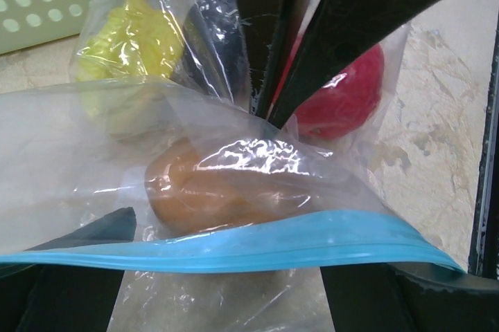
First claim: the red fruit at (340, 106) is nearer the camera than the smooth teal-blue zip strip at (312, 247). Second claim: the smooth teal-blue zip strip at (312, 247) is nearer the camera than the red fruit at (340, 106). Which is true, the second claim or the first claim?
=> The second claim
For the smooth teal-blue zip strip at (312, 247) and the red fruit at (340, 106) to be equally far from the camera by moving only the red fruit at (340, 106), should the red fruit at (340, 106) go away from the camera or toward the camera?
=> Toward the camera
